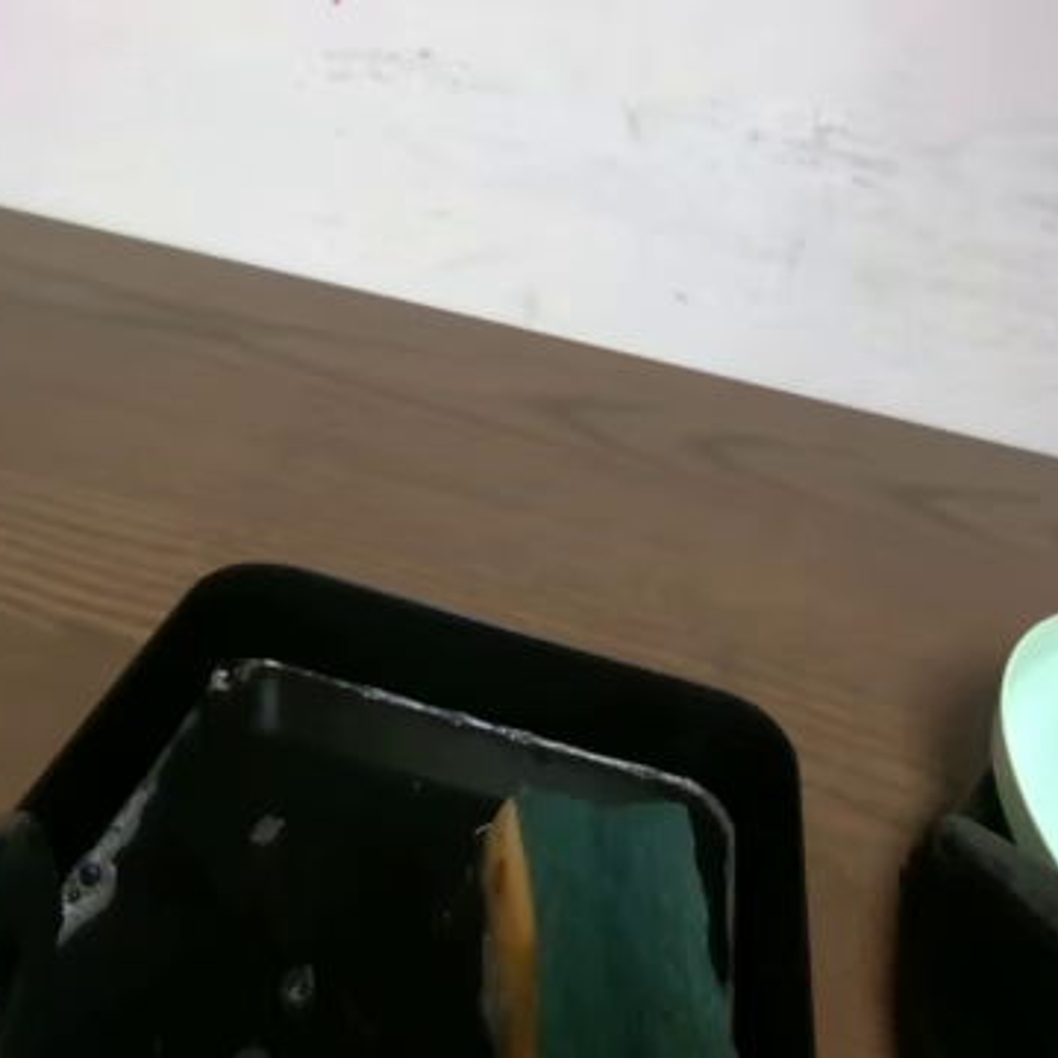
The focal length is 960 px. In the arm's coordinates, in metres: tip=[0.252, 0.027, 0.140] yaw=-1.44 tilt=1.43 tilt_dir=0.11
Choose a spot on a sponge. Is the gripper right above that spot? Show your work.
Sponge: at (603, 988)
Where the gripper would land: below the image
Offset right in the image ≈ 0.051 m
Offset up in the image ≈ 0.061 m
Image right, in the arm's axes = (cos(yaw), sin(yaw)) = (cos(-1.44), sin(-1.44)) = (0.130, -0.991)
Image up, in the arm's axes = (-sin(yaw), cos(yaw)) = (0.991, 0.130)
Move = offset right × image right + offset up × image up = 0.051 × (0.130, -0.991) + 0.061 × (0.991, 0.130) = (0.067, -0.043) m
Goal = tip + move = (0.252, 0.027) + (0.067, -0.043) = (0.319, -0.016) m
Length of the move = √(0.067² + (-0.043)²) = 0.080 m
Lined up (within 0.02 m)? 0.080 ≥ 0.02, so no
